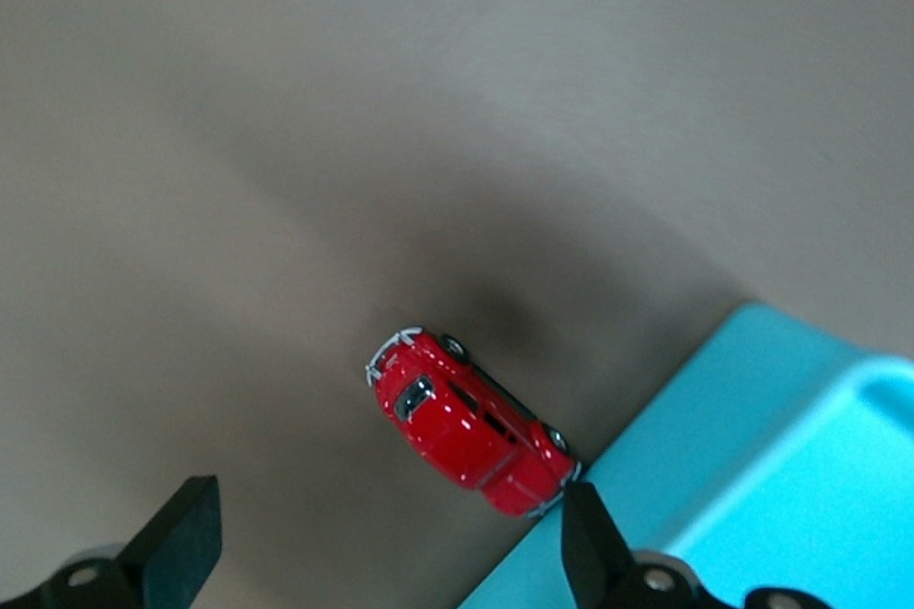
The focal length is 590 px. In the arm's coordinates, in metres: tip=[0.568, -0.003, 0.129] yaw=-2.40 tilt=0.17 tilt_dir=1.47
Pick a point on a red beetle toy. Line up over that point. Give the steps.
Red beetle toy: at (469, 424)
Going straight down, the gripper lands at: (439, 359)
Offset right in the image ≈ 0.015 m
Offset up in the image ≈ -0.025 m
Image right, in the arm's axes = (cos(yaw), sin(yaw)) = (cos(-2.40), sin(-2.40)) = (-0.737, -0.675)
Image up, in the arm's axes = (-sin(yaw), cos(yaw)) = (0.675, -0.737)
Move = offset right × image right + offset up × image up = 0.015 × (-0.737, -0.675) + (-0.025) × (0.675, -0.737) = (-0.028, 0.008) m
New position = tip + move = (0.568, -0.003) + (-0.028, 0.008) = (0.540, 0.005) m
Distance to move = √((-0.028)² + 0.008²) = 0.029 m
Already lined up (within 0.02 m)? 0.029 ≥ 0.02, so no
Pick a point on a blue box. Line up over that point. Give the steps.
Blue box: at (733, 446)
Going straight down, the gripper lands at: (439, 359)
Offset right in the image ≈ 0.109 m
Offset up in the image ≈ -0.007 m
Image right, in the arm's axes = (cos(yaw), sin(yaw)) = (cos(-2.40), sin(-2.40)) = (-0.737, -0.675)
Image up, in the arm's axes = (-sin(yaw), cos(yaw)) = (0.675, -0.737)
Move = offset right × image right + offset up × image up = 0.109 × (-0.737, -0.675) + (-0.007) × (0.675, -0.737) = (-0.085, -0.068) m
New position = tip + move = (0.568, -0.003) + (-0.085, -0.068) = (0.483, -0.071) m
Distance to move = √((-0.085)² + (-0.068)²) = 0.109 m
Already lined up (within 0.02 m)? 0.109 ≥ 0.02, so no
